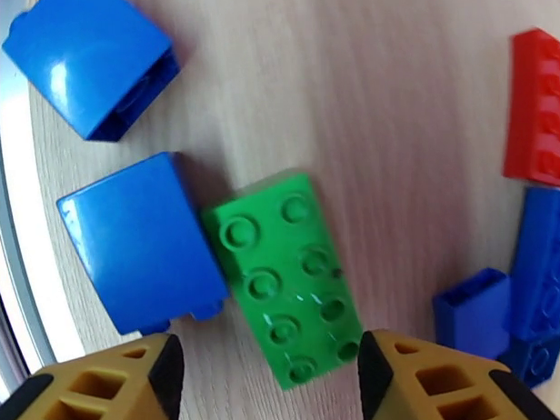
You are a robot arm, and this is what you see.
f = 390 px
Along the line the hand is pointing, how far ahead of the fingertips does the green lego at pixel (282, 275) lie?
0.019 m in the pointing direction.
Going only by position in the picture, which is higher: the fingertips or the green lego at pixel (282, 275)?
In the picture, the green lego at pixel (282, 275) appears higher than the fingertips.
